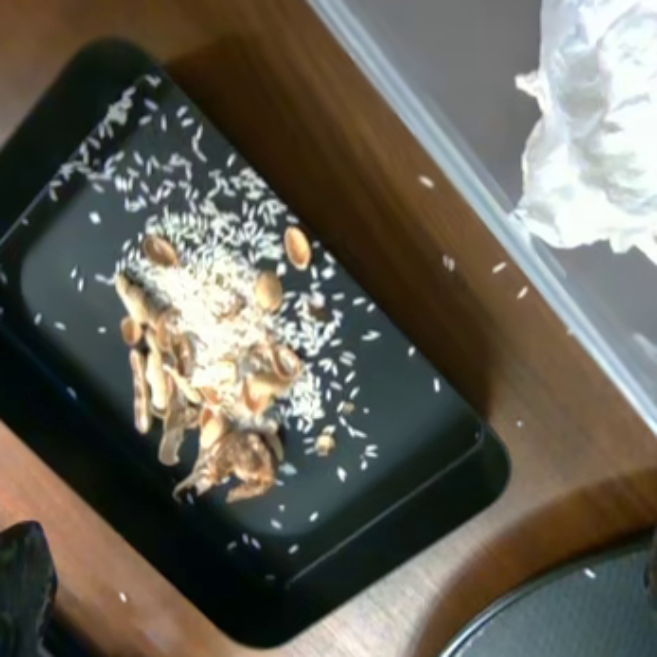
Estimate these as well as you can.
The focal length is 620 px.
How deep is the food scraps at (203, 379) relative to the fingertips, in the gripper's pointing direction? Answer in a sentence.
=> Only counting the approach direction, the food scraps at (203, 379) are forward of the fingertip plane by 20.8 centimetres.
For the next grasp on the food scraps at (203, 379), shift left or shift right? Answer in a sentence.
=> In this image, the food scraps at (203, 379) sit on the gripper's left.
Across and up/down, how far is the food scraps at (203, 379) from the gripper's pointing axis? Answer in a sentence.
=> It's 8.0 centimetres left and 9.1 centimetres down in the gripper's frame.
